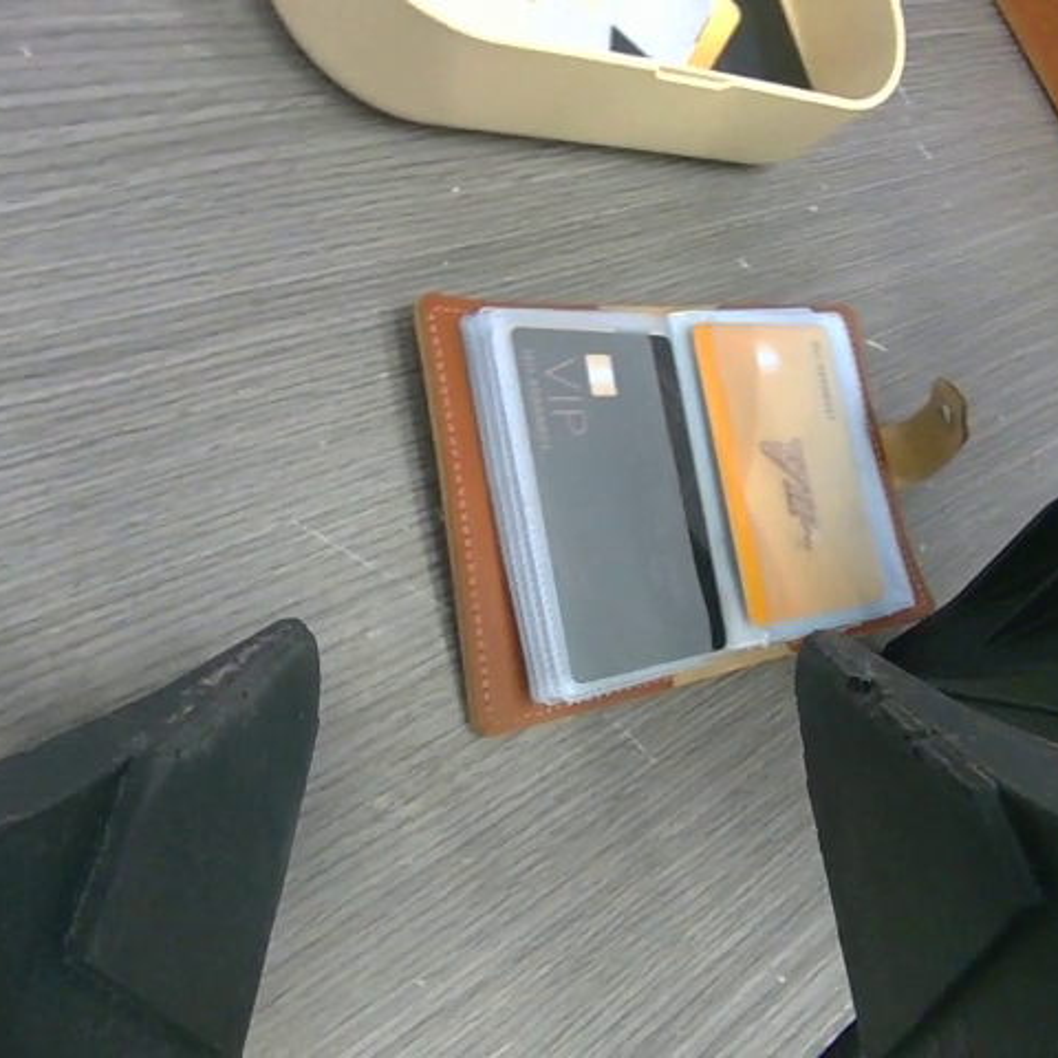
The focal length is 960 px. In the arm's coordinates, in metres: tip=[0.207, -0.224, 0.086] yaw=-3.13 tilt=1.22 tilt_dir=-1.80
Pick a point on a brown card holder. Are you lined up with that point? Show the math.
Brown card holder: at (503, 710)
Where the gripper would land if it went straight down: (377, 691)
Offset right in the image ≈ 0.028 m
Offset up in the image ≈ -0.003 m
Image right, in the arm's axes = (cos(yaw), sin(yaw)) = (cos(-3.13), sin(-3.13)) = (-1.000, -0.012)
Image up, in the arm's axes = (-sin(yaw), cos(yaw)) = (0.012, -1.000)
Move = offset right * image right + offset up * image up = 0.028 * (-1.000, -0.012) + (-0.003) * (0.012, -1.000) = (-0.028, 0.003) m
Goal = tip + move = (0.207, -0.224) + (-0.028, 0.003) = (0.179, -0.221) m
Distance to move = sqrt((-0.028)^2 + 0.003^2) = 0.028 m
Lined up (within 0.02 m)? 0.028 >= 0.02, so no
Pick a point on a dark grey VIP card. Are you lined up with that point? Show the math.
Dark grey VIP card: at (638, 607)
Where the gripper would land if it went straight down: (377, 691)
Offset right in the image ≈ 0.059 m
Offset up in the image ≈ 0.022 m
Image right, in the arm's axes = (cos(yaw), sin(yaw)) = (cos(-3.13), sin(-3.13)) = (-1.000, -0.012)
Image up, in the arm's axes = (-sin(yaw), cos(yaw)) = (0.012, -1.000)
Move = offset right * image right + offset up * image up = 0.059 * (-1.000, -0.012) + 0.022 * (0.012, -1.000) = (-0.059, -0.023) m
Goal = tip + move = (0.207, -0.224) + (-0.059, -0.023) = (0.148, -0.247) m
Distance to move = sqrt((-0.059)^2 + (-0.023)^2) = 0.063 m
Lined up (within 0.02 m)? 0.063 >= 0.02, so no
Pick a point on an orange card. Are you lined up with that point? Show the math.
Orange card: at (794, 468)
Where the gripper would land if it went straight down: (377, 691)
Offset right in the image ≈ 0.115 m
Offset up in the image ≈ 0.069 m
Image right, in the arm's axes = (cos(yaw), sin(yaw)) = (cos(-3.13), sin(-3.13)) = (-1.000, -0.012)
Image up, in the arm's axes = (-sin(yaw), cos(yaw)) = (0.012, -1.000)
Move = offset right * image right + offset up * image up = 0.115 * (-1.000, -0.012) + 0.069 * (0.012, -1.000) = (-0.114, -0.070) m
Goal = tip + move = (0.207, -0.224) + (-0.114, -0.070) = (0.093, -0.294) m
Distance to move = sqrt((-0.114)^2 + (-0.070)^2) = 0.134 m
Lined up (within 0.02 m)? 0.134 >= 0.02, so no
